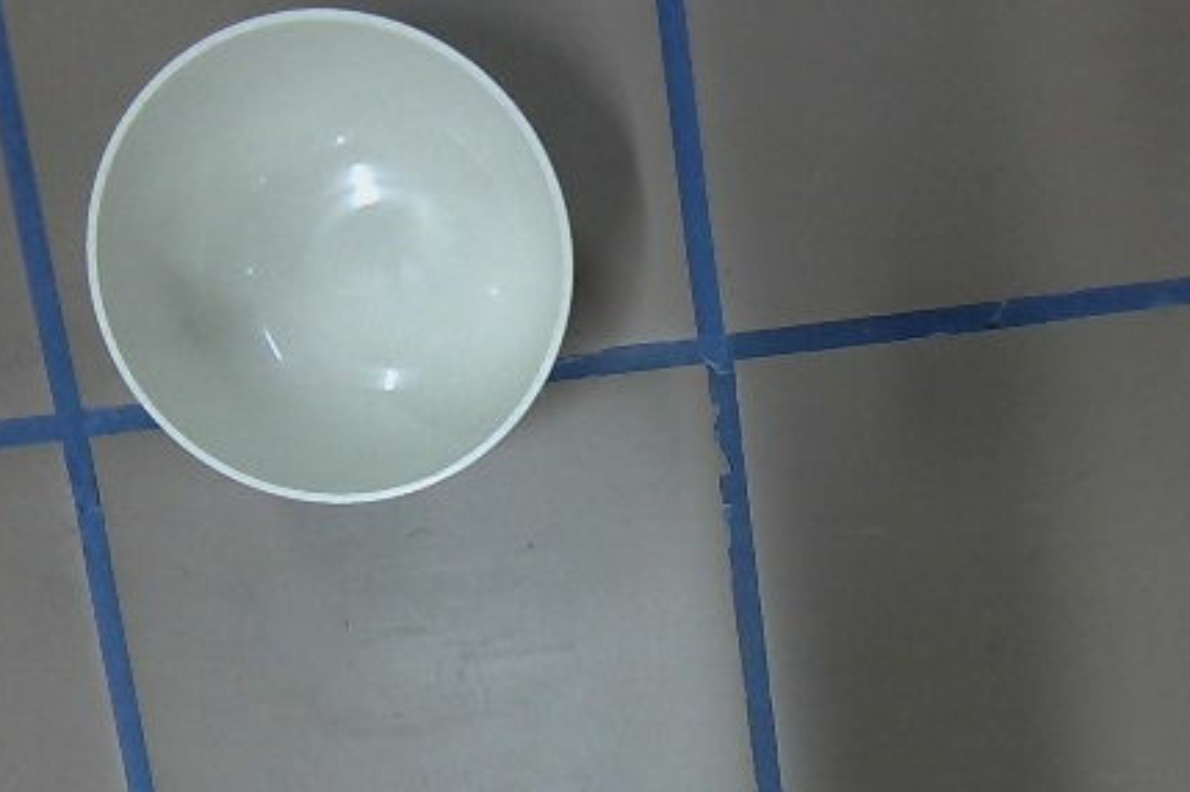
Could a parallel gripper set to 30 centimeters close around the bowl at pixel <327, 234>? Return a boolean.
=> true
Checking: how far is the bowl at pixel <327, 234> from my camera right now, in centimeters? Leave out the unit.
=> 46.4
